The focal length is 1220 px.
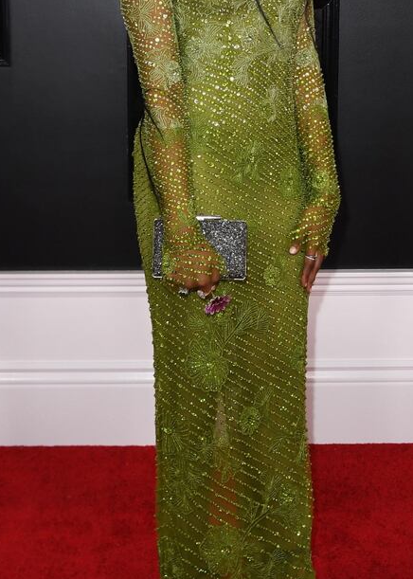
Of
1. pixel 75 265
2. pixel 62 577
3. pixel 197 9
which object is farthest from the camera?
pixel 75 265

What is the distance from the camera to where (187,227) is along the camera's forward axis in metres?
2.56

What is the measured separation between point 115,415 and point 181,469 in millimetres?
1150

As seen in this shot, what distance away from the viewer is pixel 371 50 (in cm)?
365

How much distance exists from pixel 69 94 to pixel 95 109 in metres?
0.09

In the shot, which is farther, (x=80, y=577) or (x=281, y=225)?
(x=80, y=577)

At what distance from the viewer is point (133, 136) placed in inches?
147

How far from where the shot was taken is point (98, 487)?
12.1 ft

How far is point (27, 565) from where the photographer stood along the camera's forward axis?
327 centimetres

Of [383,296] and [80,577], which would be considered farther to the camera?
[383,296]

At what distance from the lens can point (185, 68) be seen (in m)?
2.58

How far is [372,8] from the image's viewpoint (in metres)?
3.61

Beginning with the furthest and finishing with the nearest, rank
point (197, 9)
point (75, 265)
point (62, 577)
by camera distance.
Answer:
point (75, 265)
point (62, 577)
point (197, 9)

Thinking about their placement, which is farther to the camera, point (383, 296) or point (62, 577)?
point (383, 296)

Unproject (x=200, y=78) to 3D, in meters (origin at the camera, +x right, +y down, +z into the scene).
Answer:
(-0.01, -0.45, 2.58)

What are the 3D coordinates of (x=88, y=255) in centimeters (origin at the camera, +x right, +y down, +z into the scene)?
(-37, -11, 382)

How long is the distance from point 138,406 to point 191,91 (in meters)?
1.55

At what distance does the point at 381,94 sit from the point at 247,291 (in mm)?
1237

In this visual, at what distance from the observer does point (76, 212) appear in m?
3.79

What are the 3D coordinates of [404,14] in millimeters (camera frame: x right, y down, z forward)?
(596, -828, 3617)

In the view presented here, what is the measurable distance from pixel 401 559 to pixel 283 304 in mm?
927

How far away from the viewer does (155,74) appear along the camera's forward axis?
8.27ft

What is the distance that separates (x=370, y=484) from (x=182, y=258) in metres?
1.40
